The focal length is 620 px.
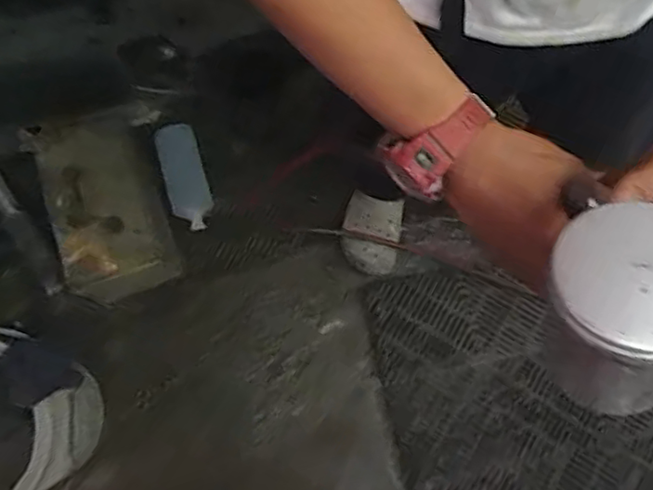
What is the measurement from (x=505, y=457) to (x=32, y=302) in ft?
3.045

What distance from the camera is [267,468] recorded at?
1.172 m

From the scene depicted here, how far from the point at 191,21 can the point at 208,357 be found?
65.8 cm

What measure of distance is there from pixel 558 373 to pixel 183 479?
73.6 centimetres

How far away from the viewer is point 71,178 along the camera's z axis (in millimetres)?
1058

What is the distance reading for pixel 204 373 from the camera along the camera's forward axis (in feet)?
3.972

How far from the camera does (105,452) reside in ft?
3.738

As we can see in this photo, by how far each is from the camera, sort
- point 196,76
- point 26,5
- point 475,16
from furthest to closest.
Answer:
point 196,76 > point 26,5 > point 475,16

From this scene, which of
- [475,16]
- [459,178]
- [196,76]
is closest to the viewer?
[459,178]

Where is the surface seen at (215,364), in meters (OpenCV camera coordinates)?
(-0.214, 0.227, 1.216)

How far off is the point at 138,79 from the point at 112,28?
0.337 feet

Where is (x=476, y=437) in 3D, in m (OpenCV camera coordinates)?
(0.285, 0.362, 1.191)

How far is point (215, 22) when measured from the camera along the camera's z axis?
1.237 m

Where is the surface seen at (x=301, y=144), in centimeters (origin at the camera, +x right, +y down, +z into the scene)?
(-5.2, -20.8, 128.0)

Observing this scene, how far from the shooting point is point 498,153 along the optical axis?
408 millimetres

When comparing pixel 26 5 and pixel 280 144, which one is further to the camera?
pixel 280 144

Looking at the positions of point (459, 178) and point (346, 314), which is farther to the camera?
point (346, 314)

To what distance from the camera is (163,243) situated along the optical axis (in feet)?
3.592

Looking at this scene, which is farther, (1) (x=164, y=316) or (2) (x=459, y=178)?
(1) (x=164, y=316)

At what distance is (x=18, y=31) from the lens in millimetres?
1059

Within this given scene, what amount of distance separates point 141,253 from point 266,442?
0.424 meters

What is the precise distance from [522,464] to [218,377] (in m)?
0.595

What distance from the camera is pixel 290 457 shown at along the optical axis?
3.864 feet
